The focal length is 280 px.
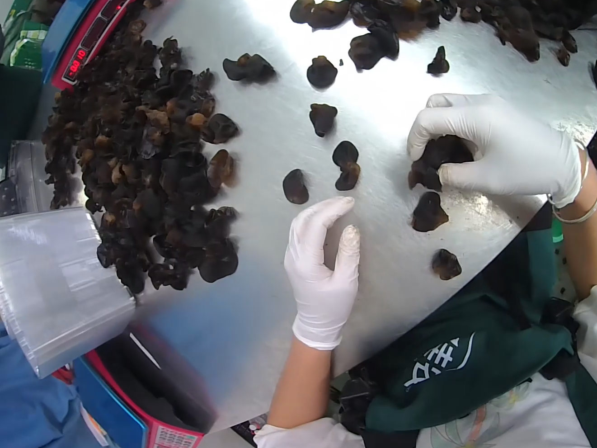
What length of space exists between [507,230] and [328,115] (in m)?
0.232

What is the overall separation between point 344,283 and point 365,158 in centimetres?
13.1

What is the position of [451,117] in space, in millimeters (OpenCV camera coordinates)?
(99, -70, 153)

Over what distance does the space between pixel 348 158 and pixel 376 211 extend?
0.063 metres

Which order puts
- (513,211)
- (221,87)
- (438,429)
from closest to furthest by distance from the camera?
1. (438,429)
2. (513,211)
3. (221,87)

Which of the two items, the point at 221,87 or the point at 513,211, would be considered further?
the point at 221,87

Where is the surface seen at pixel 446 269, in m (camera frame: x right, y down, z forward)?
(0.147, 0.047, 0.247)

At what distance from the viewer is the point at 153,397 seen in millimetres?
425

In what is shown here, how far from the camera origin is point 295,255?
24.8 cm

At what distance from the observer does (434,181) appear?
0.198 m

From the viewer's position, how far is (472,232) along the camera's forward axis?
25.2cm

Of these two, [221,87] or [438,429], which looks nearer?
[438,429]

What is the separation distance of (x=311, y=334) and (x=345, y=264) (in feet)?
0.283

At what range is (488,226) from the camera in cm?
24.5

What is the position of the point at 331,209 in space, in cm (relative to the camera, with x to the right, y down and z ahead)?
(2.9, -1.3, 24.5)

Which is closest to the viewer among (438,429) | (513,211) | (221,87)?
(438,429)

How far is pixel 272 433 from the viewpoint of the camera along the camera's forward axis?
0.890ft

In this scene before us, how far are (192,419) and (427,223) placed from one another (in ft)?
1.793

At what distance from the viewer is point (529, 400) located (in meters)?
0.141

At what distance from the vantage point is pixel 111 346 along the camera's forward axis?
1.444 feet

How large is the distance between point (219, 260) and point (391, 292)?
20.4 cm

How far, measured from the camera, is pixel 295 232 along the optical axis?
0.257m
